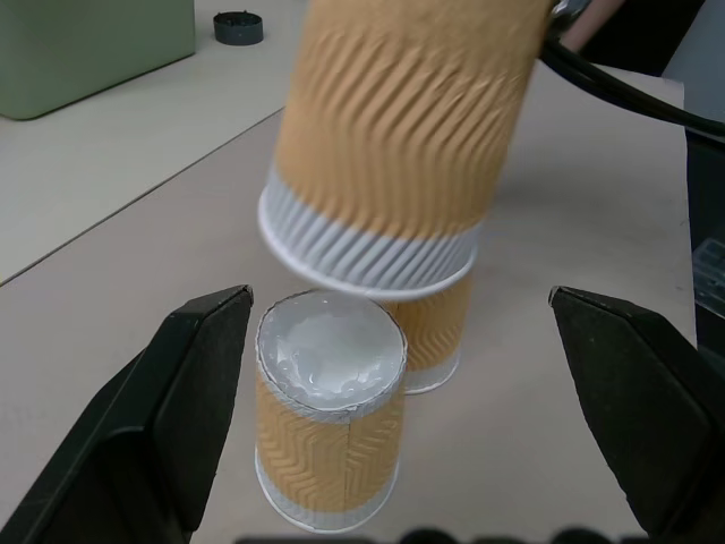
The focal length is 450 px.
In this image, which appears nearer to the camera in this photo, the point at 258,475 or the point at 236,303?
the point at 236,303

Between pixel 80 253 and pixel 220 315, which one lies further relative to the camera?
pixel 80 253

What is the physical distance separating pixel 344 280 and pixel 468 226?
0.128 feet

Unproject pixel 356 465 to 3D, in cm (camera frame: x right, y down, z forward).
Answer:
(-0.2, 6.8, 15.9)

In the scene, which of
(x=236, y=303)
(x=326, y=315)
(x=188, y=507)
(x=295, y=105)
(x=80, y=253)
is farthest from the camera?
(x=80, y=253)

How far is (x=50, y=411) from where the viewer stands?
8.28 inches

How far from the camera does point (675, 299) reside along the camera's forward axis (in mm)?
285

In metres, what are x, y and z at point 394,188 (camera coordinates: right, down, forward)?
(0.008, -0.022, 0.115)

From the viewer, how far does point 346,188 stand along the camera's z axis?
117mm

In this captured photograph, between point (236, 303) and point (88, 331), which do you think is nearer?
point (236, 303)

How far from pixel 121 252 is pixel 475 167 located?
25.4cm

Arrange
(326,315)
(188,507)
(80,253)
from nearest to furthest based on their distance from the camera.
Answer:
(188,507), (326,315), (80,253)

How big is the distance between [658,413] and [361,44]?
0.308 feet

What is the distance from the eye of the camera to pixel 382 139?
0.109 meters

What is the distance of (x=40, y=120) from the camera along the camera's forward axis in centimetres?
40.4

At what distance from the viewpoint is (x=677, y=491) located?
0.064 meters

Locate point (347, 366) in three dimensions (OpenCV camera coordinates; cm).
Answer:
(-0.5, 3.1, 14.8)

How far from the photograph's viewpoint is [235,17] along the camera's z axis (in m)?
0.585

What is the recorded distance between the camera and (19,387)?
218 mm

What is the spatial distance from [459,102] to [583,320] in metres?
0.058

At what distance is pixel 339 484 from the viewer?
0.164m

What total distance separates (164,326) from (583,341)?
3.09 inches

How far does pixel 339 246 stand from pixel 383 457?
89 mm
